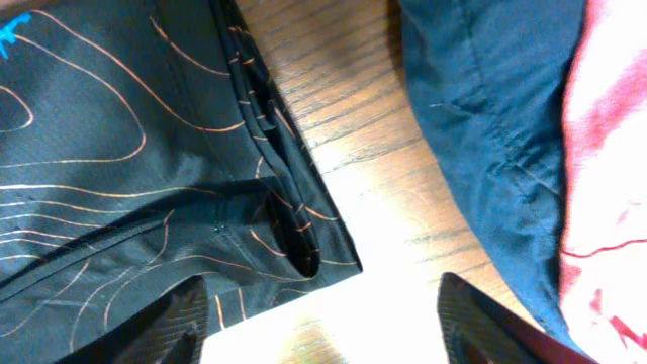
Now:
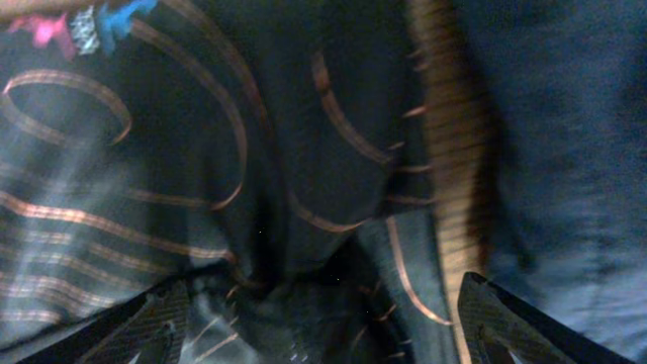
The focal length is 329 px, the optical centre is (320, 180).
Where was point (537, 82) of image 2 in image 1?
out of view
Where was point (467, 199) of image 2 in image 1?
[384, 21]
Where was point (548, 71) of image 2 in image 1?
out of view
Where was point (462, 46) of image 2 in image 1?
out of view
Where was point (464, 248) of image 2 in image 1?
[393, 69]
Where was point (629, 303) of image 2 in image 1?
[502, 52]
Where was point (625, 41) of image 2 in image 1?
out of view
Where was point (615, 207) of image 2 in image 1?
out of view
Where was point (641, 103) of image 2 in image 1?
out of view
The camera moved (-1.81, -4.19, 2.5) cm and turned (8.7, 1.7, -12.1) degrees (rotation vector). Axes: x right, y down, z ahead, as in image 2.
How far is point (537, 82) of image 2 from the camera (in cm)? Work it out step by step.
Same point in image 1: out of view, so can't triangulate
Depth ≈ 7.6 cm
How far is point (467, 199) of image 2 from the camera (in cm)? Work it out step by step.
Same point in image 1: (384, 21)
Lens distortion: small
With the camera's turn undone = (384, 21) rotated by (-8.7, -1.7, 12.1) degrees = (396, 94)
Disparity in y = 94 - 199 = -105 px
Pixels from centre = 94 - 180 = -86 px
Depth = (focal length × move down - pixels from centre × move ahead) / disparity = (329 × (-4.19) - (-86) × 2.5) / (-105) = (-1378.51 - (-215)) / (-105) = -1163.51 / (-105) = 11.1 cm
